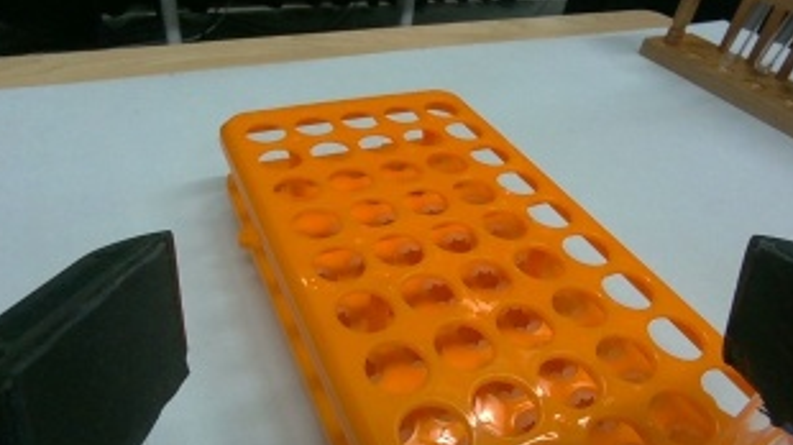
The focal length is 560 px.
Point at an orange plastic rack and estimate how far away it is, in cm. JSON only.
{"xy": [507, 361], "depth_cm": 16.4}
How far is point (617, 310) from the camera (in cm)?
18.5
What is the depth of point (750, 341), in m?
0.083
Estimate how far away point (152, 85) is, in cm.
36.6
